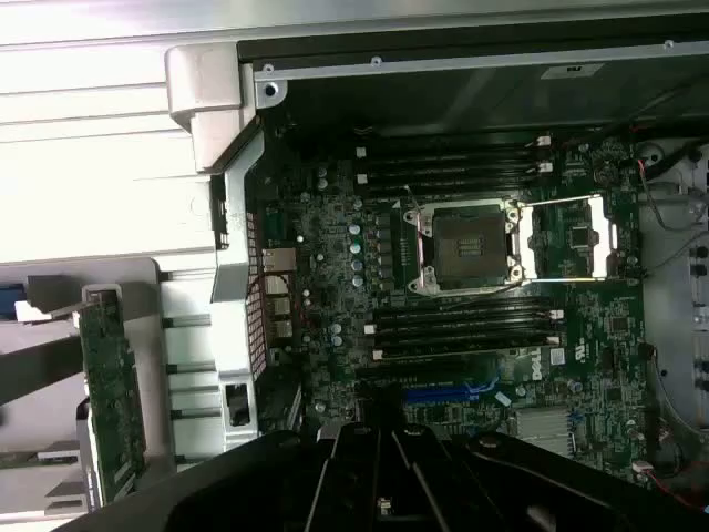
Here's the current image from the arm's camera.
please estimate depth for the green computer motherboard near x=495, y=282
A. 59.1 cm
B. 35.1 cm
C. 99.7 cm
B. 35.1 cm
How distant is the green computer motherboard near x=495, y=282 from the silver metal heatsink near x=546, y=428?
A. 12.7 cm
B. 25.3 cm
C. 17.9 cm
A. 12.7 cm
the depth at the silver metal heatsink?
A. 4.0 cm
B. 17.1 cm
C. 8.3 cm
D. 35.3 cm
D. 35.3 cm
